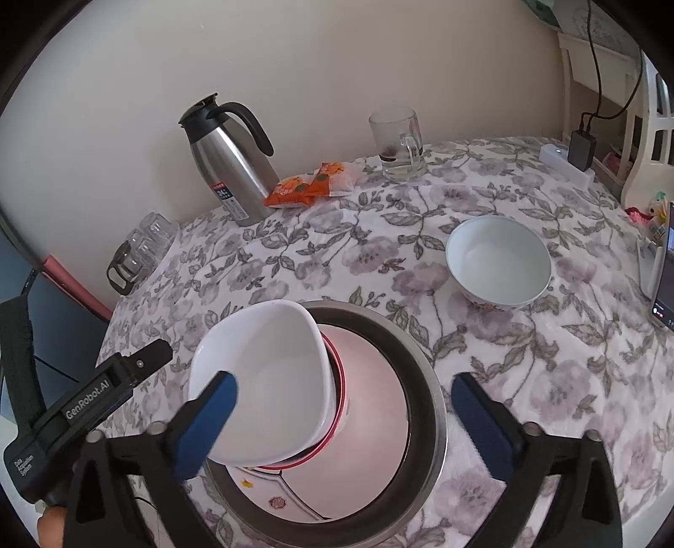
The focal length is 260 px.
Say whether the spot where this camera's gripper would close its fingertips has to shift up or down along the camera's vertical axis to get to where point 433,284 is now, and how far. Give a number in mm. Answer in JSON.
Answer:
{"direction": "up", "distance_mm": 51}

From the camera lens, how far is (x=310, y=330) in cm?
15.8

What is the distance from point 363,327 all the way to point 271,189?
14.82 inches

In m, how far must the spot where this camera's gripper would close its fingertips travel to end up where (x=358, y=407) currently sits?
0.081

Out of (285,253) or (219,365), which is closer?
(219,365)

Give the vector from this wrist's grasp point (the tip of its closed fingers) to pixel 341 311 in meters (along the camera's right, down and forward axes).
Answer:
(-0.002, -0.023, 0.107)

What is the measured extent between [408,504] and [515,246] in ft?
0.887

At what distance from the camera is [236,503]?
0.543 ft

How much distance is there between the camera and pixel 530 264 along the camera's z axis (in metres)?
0.223

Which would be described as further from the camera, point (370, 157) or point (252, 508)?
point (370, 157)

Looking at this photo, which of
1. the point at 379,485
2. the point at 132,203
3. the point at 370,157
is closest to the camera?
the point at 379,485

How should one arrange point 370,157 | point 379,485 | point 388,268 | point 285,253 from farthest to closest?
point 370,157 > point 285,253 > point 388,268 > point 379,485

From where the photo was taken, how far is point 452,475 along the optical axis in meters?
0.177

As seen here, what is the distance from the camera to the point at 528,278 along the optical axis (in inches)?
8.74

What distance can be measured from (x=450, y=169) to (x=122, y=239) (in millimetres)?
1090

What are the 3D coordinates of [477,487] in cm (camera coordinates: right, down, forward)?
(12.2, 17.0, 16.1)

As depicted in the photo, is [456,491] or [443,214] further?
[443,214]

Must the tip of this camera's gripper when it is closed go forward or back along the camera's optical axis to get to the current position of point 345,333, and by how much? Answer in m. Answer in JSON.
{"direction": "forward", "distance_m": 0.096}

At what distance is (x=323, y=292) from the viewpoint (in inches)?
13.28

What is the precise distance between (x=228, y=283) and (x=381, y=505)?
0.398 metres

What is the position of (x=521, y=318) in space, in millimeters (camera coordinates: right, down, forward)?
(191, 22, 228)

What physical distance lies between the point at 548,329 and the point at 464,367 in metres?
0.106

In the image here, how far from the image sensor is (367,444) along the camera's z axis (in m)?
0.175

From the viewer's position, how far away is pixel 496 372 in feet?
0.696

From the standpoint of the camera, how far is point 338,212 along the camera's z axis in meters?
0.405

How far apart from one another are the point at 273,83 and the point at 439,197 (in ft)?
1.336

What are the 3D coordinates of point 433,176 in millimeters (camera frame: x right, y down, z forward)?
(158, -207, 392)
